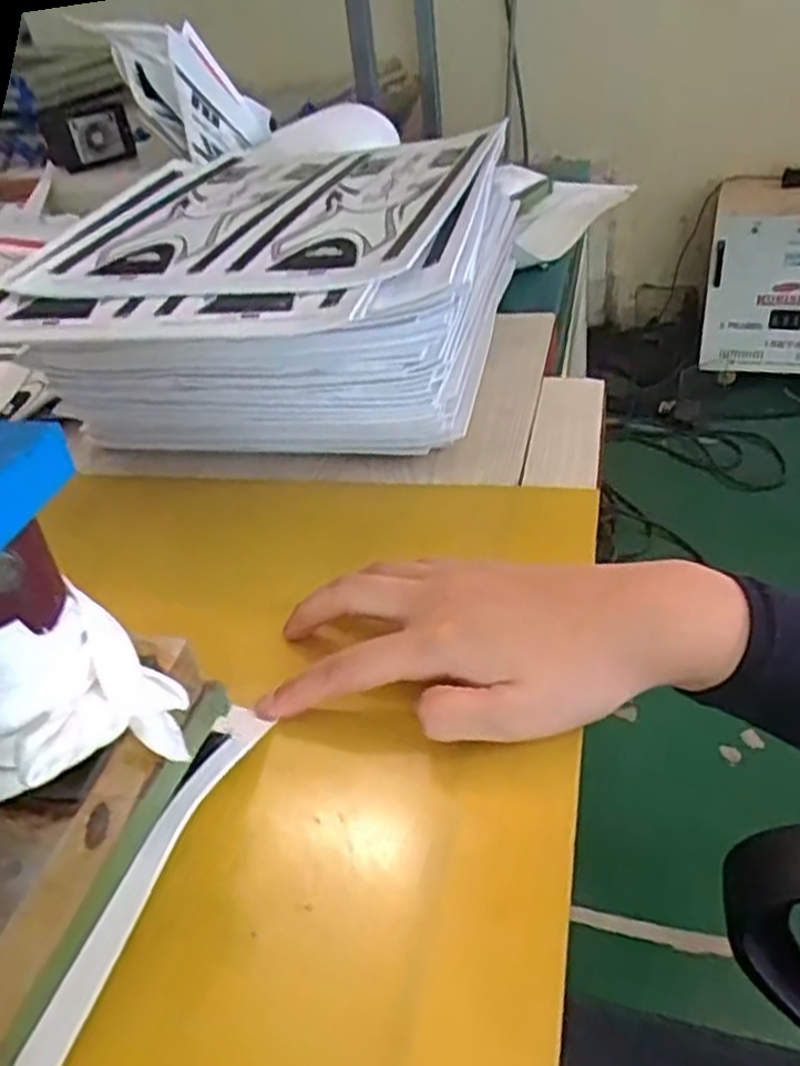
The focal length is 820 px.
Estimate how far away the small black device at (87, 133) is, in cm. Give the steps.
Opposite edges: (46, 145), (129, 123)
True size: about 9.5 cm
Size in pixels = sqrt((129 - 46)^2 + (145 - 123)^2) = 86 px
Depth = focal length * true size / size in pixels = 820 * 9.5 / 86 = 90.6 cm
